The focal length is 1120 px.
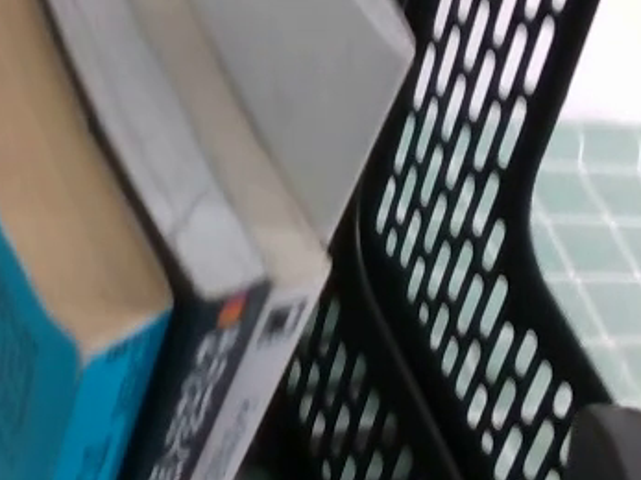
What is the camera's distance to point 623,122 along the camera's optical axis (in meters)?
0.786

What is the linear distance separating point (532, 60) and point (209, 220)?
28.9cm

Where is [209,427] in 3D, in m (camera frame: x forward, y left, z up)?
(0.236, 0.023, -0.039)

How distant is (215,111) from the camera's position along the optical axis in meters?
0.220

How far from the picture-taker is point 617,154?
759 millimetres

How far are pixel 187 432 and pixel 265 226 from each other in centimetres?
5.3

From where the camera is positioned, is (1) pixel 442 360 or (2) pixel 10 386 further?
(1) pixel 442 360

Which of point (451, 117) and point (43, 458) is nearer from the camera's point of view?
point (43, 458)

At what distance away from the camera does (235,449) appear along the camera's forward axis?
0.256m

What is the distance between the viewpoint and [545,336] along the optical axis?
467 millimetres

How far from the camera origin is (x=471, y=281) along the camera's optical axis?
50.4 cm

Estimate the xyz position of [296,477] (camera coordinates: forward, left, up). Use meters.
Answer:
(0.479, 0.010, -0.100)

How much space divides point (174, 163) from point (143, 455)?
0.209ft

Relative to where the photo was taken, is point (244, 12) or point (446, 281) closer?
point (244, 12)

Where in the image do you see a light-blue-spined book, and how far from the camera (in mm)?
(30, 432), 216 mm

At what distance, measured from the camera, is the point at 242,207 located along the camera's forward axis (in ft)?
0.674

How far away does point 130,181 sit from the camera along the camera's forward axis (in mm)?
201
